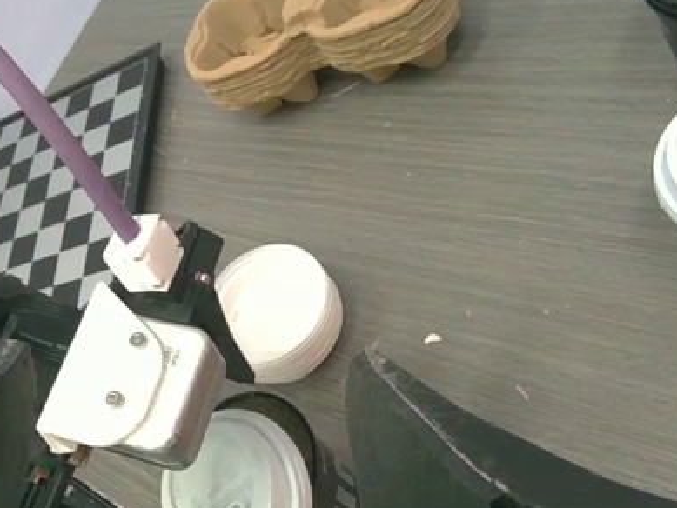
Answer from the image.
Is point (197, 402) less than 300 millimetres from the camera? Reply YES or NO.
YES.

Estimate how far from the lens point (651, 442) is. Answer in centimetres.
40.8

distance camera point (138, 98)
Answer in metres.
0.724

